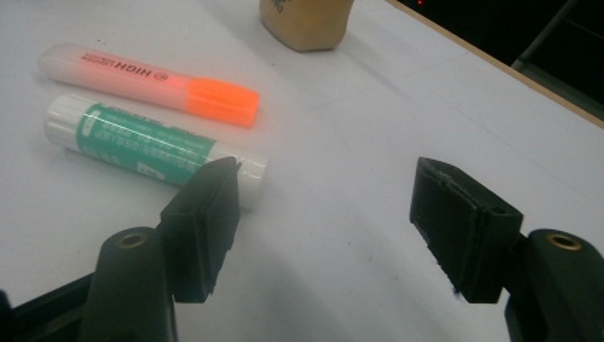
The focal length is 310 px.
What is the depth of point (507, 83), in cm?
34.2
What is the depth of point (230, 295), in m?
0.12
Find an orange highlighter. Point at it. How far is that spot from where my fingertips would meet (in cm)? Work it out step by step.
Where the fingertips would meet: pixel (326, 188), depth ≈ 11.2 cm
Orange highlighter: pixel (143, 81), depth ≈ 17.4 cm
Ahead = object depth − fingertip depth = 17.4 − 11.2 = 6.2 cm
Right of the fingertips ≈ -9.8 cm
Down from the fingertips ≈ -5.7 cm
Straight-line distance = √(ahead² + right² + down²) = √(6.2² + (-9.8)² + (-5.7)²) = 12.9 cm
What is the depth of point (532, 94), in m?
0.34
